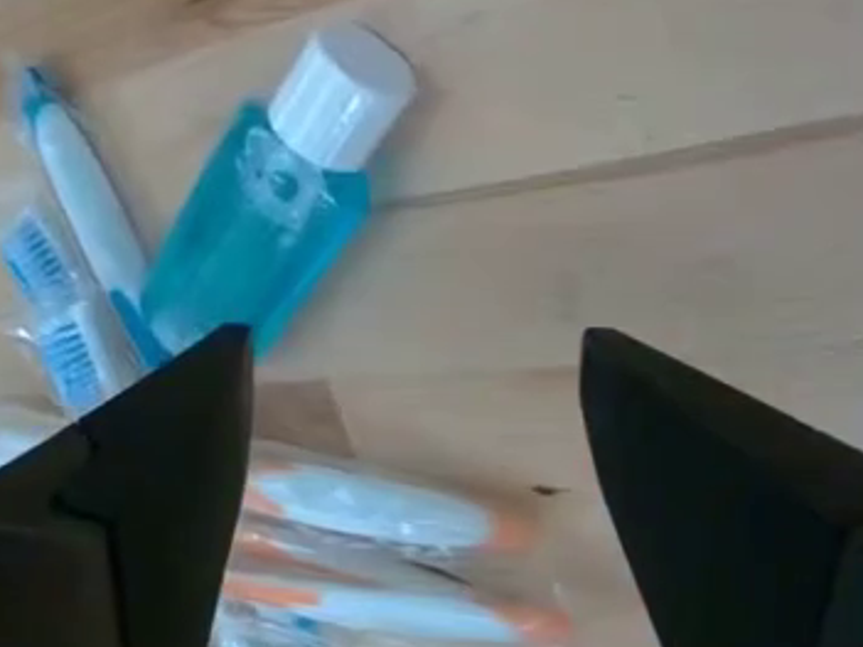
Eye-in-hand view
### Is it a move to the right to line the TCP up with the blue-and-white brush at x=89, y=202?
no

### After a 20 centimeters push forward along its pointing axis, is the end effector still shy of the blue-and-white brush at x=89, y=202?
no

